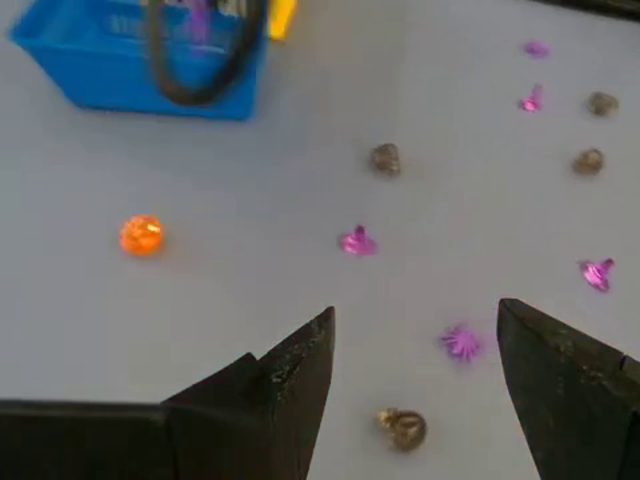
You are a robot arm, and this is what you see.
Roughly how far is point x=490, y=194 from point x=622, y=294 in the actual scene, in m? Format: JSON
Answer: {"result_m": 0.114}
At what distance from the camera does point x=55, y=255 appear, in m? Format: JSON
Answer: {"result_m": 0.260}
Guess how far point x=622, y=294 is from the lens. Answer in m. Format: JSON
Answer: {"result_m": 0.274}
Which one's further back, point x=490, y=194 or point x=192, y=31? Format: JSON
Answer: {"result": "point x=192, y=31"}
